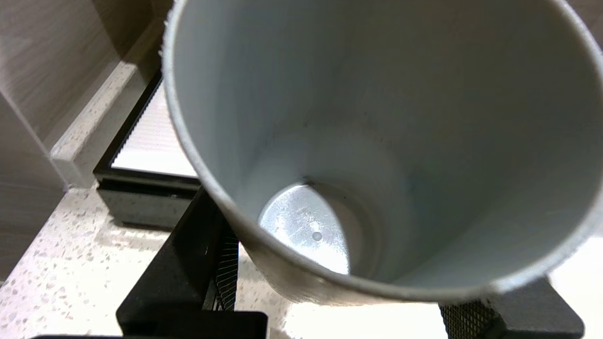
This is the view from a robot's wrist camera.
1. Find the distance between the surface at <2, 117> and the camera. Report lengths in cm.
22.1 centimeters
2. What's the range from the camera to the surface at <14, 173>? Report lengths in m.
0.268 meters
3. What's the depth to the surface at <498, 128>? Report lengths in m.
0.075 meters
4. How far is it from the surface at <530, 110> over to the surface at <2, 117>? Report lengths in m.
0.296 meters
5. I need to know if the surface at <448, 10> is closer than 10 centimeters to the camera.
yes
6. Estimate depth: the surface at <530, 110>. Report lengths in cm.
6.7 centimeters
